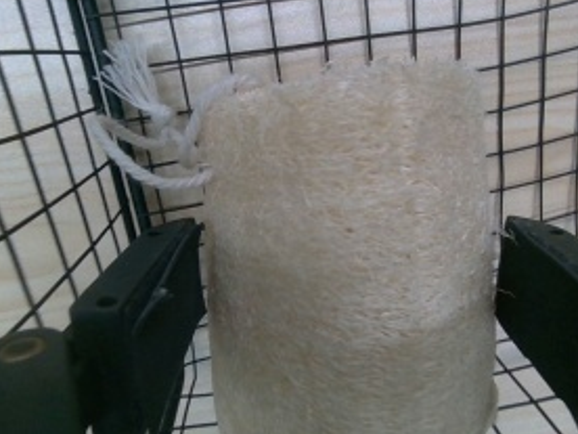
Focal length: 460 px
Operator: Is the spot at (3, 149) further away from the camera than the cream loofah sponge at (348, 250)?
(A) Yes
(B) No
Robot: (A)
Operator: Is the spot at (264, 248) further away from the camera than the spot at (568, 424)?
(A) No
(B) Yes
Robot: (A)
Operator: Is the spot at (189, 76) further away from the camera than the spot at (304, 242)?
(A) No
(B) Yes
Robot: (B)
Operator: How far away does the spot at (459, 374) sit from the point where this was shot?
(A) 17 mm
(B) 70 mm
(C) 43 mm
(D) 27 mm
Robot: (B)
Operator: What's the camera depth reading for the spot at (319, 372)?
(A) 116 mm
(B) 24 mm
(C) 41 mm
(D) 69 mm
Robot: (D)
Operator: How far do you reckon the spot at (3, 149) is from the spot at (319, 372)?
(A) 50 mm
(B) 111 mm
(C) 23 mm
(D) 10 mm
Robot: (B)
